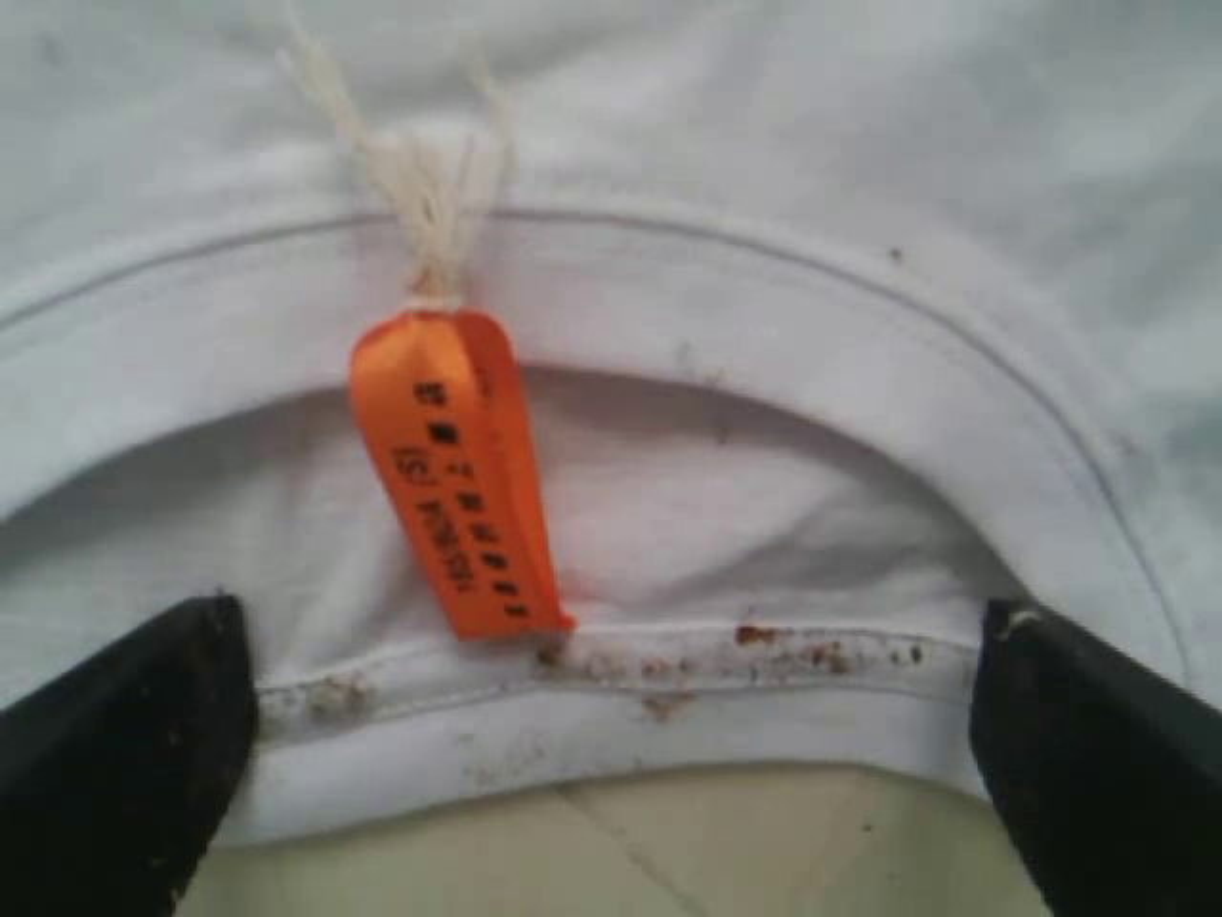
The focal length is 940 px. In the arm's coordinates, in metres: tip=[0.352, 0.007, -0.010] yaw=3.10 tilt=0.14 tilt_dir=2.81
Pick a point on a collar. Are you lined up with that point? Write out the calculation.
Collar: at (764, 287)
Spot straight below the gripper: (610, 620)
Offset right in the picture ≈ 0.019 m
Offset up in the picture ≈ 0.045 m
Picture right, in the arm's axes = (cos(yaw), sin(yaw)) = (cos(3.10), sin(3.10)) = (-0.999, 0.042)
Picture up, in the arm's axes = (-sin(yaw), cos(yaw)) = (-0.042, -0.999)
Move = offset right * picture right + offset up * picture up = 0.019 * (-0.999, 0.042) + 0.045 * (-0.042, -0.999) = (-0.021, -0.044) m
Target = tip + move = (0.352, 0.007) + (-0.021, -0.044) = (0.331, -0.037) m
Distance to move = sqrt((-0.021)^2 + (-0.044)^2) = 0.049 m
Lined up (within 0.02 m)? 0.049 >= 0.02, so no
